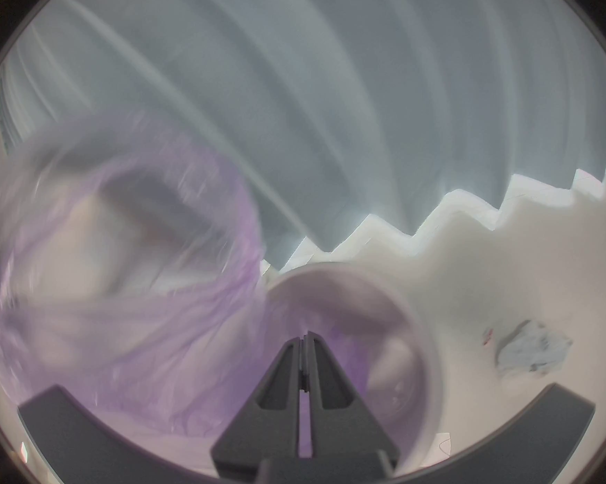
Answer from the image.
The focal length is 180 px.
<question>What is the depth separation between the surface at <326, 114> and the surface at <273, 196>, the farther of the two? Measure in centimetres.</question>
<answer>8.5 centimeters</answer>
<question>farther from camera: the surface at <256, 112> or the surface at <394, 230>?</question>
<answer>the surface at <394, 230></answer>
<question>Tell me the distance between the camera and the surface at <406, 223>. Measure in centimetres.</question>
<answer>34.2 centimeters</answer>
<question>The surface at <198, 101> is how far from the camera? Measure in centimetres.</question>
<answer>22.3 centimeters</answer>
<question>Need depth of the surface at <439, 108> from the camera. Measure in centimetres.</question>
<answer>22.4 centimeters</answer>
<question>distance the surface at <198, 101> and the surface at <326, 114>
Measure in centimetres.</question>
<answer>21.8 centimeters</answer>
